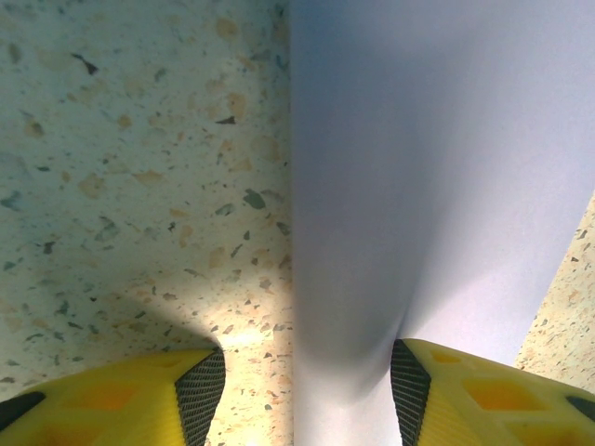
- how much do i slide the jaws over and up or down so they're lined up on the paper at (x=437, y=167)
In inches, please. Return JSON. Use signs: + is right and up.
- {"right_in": 1.1, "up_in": 1.9}
